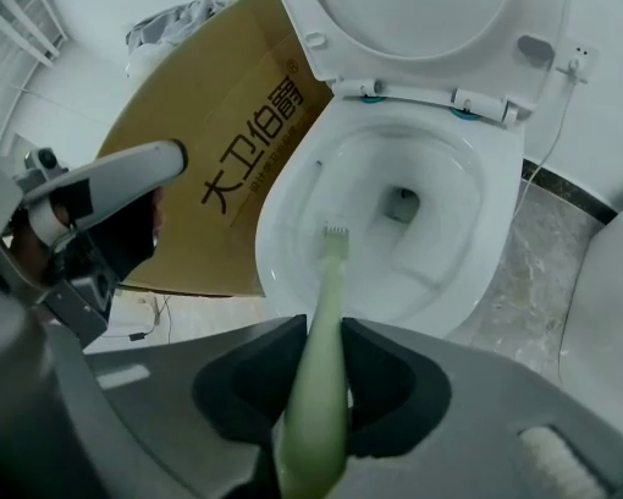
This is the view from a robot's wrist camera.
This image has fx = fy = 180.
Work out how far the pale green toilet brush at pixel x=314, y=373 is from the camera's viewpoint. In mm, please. 93mm.
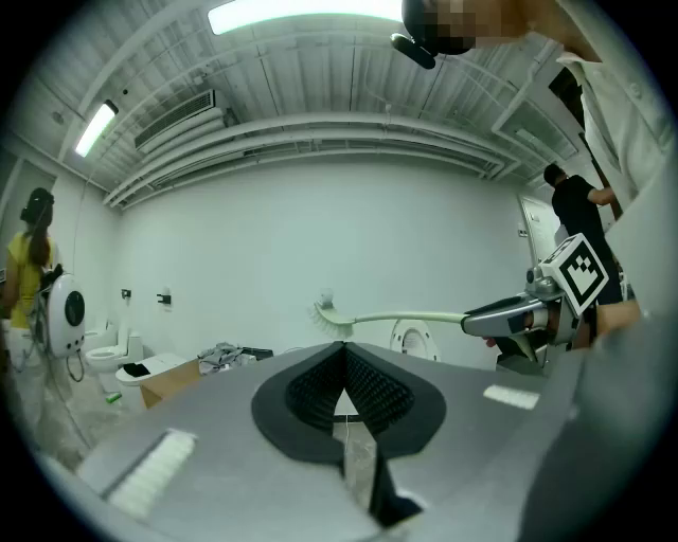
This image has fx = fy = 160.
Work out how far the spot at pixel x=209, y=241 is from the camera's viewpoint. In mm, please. 1295mm.
